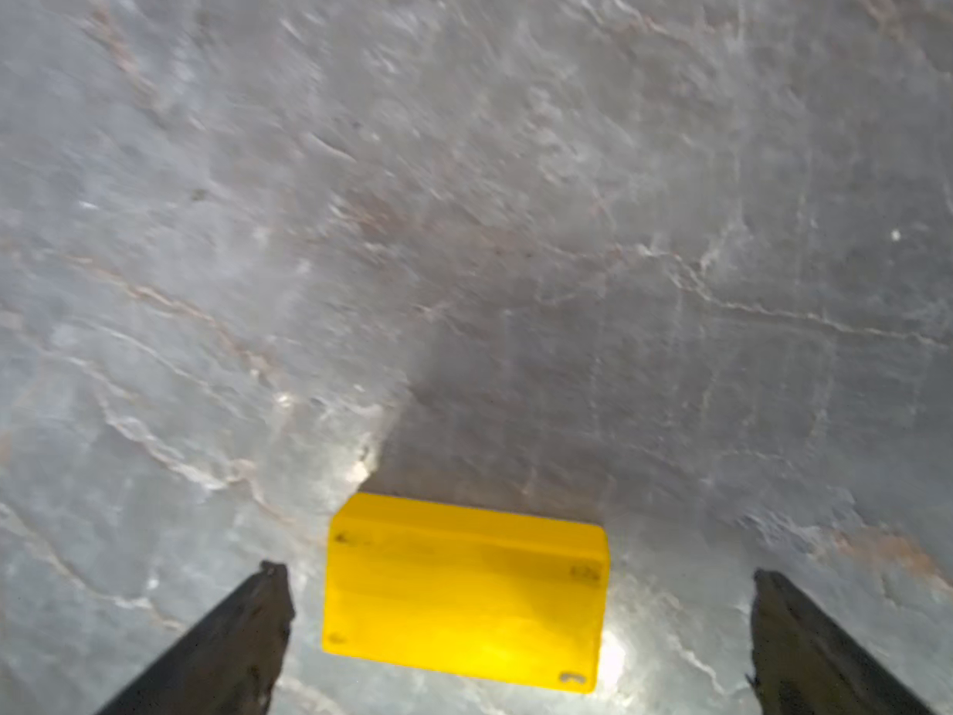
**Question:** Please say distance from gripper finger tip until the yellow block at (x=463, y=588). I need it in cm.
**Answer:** 1.2 cm

